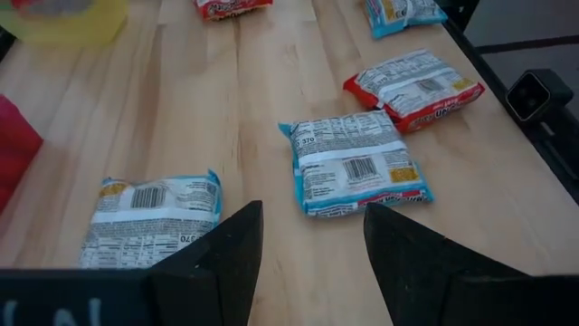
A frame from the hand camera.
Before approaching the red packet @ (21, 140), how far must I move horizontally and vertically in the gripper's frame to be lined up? Left: 0.336m; down: 0.035m.
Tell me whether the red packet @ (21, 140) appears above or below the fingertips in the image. Above.
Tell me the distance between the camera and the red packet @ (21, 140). 0.349m.
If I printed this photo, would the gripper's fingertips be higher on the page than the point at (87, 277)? Yes.
